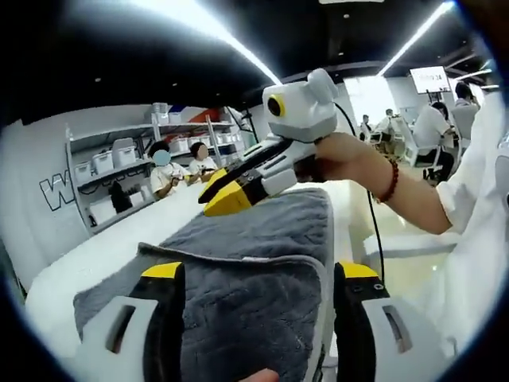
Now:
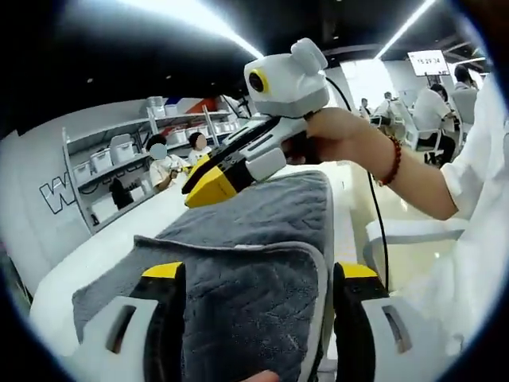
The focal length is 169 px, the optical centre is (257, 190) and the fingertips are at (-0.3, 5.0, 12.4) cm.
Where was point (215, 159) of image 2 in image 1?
[232, 174]
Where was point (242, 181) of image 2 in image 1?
[258, 195]
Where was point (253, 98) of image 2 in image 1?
[267, 119]
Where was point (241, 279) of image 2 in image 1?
[249, 288]
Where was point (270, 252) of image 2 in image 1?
[276, 264]
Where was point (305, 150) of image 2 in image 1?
[312, 170]
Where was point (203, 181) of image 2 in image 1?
[223, 194]
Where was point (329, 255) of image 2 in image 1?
[330, 266]
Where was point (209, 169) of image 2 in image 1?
[227, 182]
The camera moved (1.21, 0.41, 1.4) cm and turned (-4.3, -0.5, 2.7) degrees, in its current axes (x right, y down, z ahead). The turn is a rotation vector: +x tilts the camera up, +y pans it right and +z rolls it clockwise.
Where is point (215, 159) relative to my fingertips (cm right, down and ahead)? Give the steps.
Match in image 1: (232, 174)
Lens distortion: too large to triangulate
Depth ≈ 17.0 cm
Right of the camera ≈ -4.4 cm
Down from the camera ≈ -3.2 cm
From the fingertips = (right, down, depth) − fingertips = (-4.4, -3.2, 17.0) − (-0.3, 5.0, 12.4) = (-4.1, -8.2, 4.6) cm
If I closed now, would that point be between the fingertips? no
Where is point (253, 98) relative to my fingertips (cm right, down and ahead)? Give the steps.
Match in image 1: (267, 119)
Lens distortion: too large to triangulate
Depth ≈ 17.1 cm
Right of the camera ≈ -0.5 cm
Down from the camera ≈ -10.4 cm
From the fingertips = (right, down, depth) − fingertips = (-0.5, -10.4, 17.1) − (-0.3, 5.0, 12.4) = (-0.2, -15.4, 4.7) cm
If I closed now, would that point be between the fingertips? no
